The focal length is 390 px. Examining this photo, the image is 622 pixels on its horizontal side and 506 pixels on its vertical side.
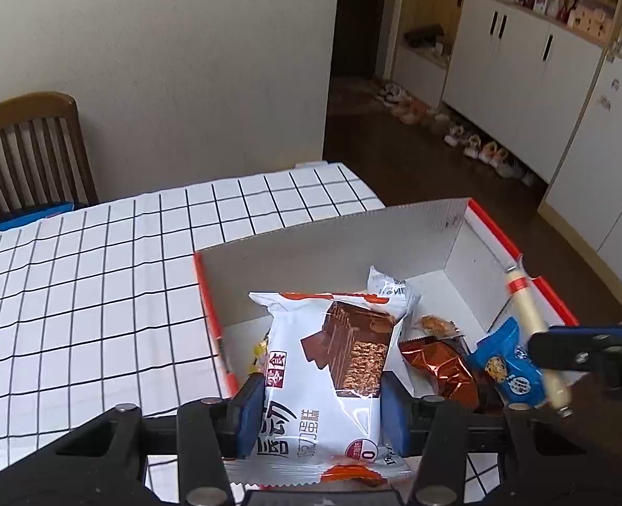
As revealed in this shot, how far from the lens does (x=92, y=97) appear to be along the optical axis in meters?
0.90

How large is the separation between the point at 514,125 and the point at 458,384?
1940 millimetres

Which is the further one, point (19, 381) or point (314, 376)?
point (19, 381)

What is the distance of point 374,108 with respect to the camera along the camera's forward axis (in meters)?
2.47

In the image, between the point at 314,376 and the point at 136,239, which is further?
the point at 136,239

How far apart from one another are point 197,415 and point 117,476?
33 mm

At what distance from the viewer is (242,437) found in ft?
0.32

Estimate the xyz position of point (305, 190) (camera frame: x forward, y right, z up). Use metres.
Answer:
(0.525, -0.007, 0.084)

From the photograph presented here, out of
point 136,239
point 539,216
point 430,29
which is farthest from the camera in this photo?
point 430,29

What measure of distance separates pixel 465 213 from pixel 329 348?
28.8 centimetres

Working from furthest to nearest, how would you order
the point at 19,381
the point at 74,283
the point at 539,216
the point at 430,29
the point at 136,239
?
the point at 430,29
the point at 539,216
the point at 136,239
the point at 74,283
the point at 19,381

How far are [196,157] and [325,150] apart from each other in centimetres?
100.6

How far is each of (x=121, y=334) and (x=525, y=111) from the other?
2.01 metres

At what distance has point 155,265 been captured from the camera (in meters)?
0.41

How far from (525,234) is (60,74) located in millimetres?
1911

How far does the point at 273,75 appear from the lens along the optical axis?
3.571ft

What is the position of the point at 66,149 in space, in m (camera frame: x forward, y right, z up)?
(0.880, -0.656, 0.292)

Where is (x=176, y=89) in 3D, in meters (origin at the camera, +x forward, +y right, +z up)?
(1.000, -0.380, 0.468)

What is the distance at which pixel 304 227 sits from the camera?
31.9 centimetres

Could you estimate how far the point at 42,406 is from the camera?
0.28 metres

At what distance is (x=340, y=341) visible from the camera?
0.14 metres

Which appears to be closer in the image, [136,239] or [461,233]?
[461,233]

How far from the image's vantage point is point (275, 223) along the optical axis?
473 millimetres
